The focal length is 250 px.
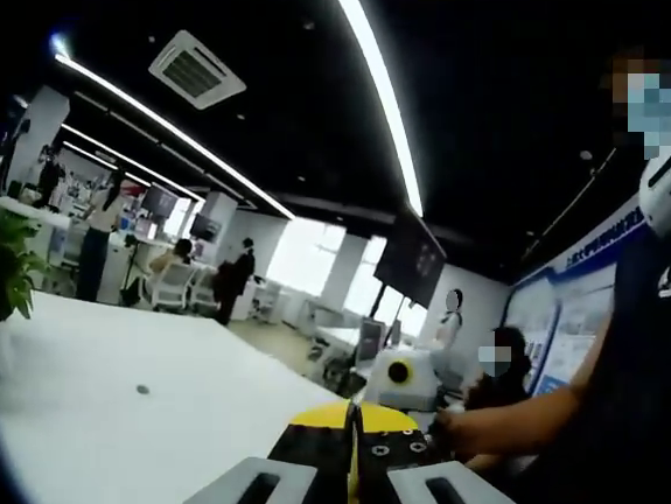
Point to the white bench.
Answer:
[110,438]

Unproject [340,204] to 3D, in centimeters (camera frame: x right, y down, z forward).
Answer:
(7.6, -84.3, 436.0)

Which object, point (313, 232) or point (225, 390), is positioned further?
point (313, 232)

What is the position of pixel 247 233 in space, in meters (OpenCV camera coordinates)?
(-2.108, -0.470, 5.706)

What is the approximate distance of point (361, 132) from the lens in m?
2.464

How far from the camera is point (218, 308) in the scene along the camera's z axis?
9.653ft

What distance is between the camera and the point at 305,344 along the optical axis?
366.6 centimetres

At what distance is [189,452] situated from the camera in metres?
0.297

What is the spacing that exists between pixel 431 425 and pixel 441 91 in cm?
203.6

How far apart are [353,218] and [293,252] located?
1.544 metres

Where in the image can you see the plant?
[0,268]

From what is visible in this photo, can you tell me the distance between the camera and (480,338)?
3253 millimetres

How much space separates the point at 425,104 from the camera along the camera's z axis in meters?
1.684

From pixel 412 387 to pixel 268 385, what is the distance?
0.705 meters

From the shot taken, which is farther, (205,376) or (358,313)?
(358,313)

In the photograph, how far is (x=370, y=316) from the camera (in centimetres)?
111.8

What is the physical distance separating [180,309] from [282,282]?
2804 mm

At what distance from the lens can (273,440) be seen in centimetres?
46.0

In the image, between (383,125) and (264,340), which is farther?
(264,340)
